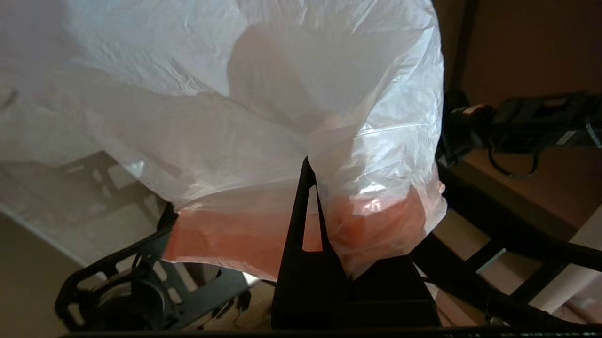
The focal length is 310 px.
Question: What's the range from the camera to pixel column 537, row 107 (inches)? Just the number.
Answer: 19.1

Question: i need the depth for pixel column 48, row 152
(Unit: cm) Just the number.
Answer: 69.1

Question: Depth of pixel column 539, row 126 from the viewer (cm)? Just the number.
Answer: 46.6

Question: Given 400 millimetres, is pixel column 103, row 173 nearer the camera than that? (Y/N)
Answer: N.

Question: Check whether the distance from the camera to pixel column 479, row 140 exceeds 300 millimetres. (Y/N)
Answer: Y.

